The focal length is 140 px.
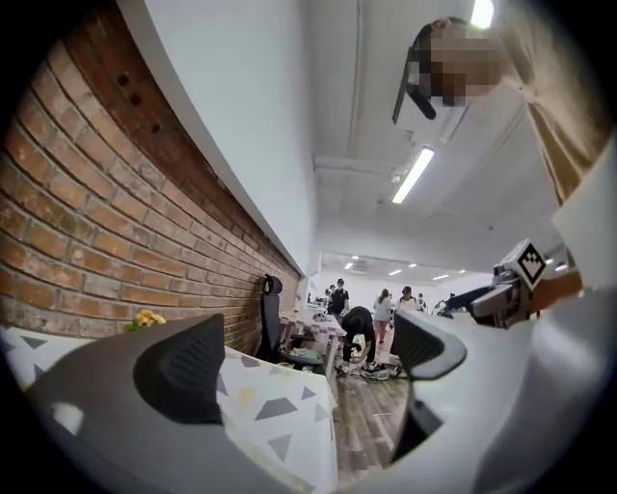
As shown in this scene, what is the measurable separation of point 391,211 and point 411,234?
695mm

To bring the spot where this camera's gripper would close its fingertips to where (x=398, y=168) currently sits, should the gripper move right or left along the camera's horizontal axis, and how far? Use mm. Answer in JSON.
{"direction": "right", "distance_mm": 1138}

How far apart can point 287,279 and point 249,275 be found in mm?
1112

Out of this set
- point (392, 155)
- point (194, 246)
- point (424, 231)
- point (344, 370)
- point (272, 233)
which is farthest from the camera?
point (424, 231)

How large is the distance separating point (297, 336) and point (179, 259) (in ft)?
4.19

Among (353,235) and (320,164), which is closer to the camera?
(320,164)

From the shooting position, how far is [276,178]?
85.8cm

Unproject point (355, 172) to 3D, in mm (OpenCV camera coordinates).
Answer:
(619, -1015, 1834)

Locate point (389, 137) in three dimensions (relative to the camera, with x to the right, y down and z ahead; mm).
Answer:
(1081, -1473, 1555)

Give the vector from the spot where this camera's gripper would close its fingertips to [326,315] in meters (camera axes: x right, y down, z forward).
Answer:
(0.235, 1.017, 1.984)

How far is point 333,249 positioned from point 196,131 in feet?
9.71

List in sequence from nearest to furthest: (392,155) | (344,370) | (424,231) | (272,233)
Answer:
(272,233), (344,370), (392,155), (424,231)

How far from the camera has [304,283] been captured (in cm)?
299.8

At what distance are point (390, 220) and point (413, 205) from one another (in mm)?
601

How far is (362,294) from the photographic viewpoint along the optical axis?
4222mm

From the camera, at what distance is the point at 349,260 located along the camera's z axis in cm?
432.2

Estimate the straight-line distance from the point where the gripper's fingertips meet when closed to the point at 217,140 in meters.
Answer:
0.56

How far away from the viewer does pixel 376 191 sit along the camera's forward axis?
2.48 metres

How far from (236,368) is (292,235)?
1217mm

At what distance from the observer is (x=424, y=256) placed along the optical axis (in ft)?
8.90

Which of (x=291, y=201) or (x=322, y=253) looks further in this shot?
(x=322, y=253)

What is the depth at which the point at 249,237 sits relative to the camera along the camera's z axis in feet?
3.02

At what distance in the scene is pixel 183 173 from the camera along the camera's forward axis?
386 mm

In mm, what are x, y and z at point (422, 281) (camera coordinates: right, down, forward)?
(3796, 1214, 4114)

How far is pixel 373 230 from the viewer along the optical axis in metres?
3.06

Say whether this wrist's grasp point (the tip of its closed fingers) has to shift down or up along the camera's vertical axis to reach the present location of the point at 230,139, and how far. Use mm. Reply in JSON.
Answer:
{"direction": "up", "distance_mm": 436}

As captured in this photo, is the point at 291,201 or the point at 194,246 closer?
the point at 194,246
